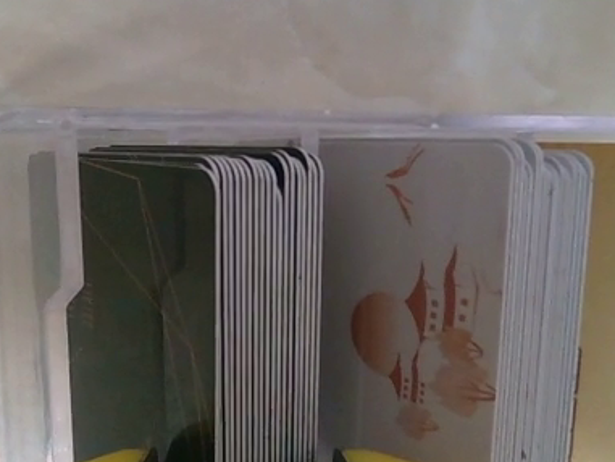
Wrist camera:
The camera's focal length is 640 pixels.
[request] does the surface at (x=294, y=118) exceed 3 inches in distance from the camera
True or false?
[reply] true
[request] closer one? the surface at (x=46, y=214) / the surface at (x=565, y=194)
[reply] surface at (x=565, y=194)
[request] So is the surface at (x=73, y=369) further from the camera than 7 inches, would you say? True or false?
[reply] false
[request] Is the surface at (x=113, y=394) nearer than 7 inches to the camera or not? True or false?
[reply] true
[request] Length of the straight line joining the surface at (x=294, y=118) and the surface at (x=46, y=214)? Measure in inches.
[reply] 2.3
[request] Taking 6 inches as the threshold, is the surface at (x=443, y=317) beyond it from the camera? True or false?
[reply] false
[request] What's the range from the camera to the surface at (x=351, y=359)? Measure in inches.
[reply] 3.7
